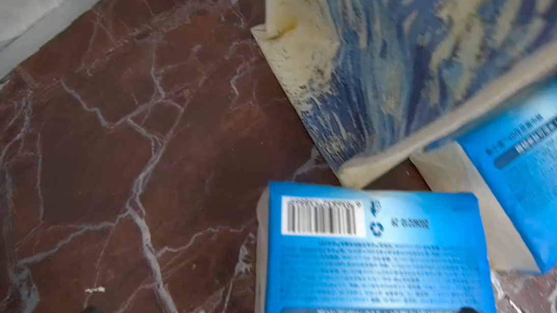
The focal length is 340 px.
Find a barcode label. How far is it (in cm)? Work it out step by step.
Position in the image: (310, 216)
Edges: (282, 215), (364, 218)
Apparent size = √((364 - 282)² + (218 - 215)²) = 82 px
Real size ≈ 4.6 cm
Depth = focal length · real size / apparent size = 340 · 4.6 / 82 = 19.1 cm
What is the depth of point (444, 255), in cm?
19.2
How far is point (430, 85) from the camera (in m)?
0.147
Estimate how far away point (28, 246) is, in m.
0.228
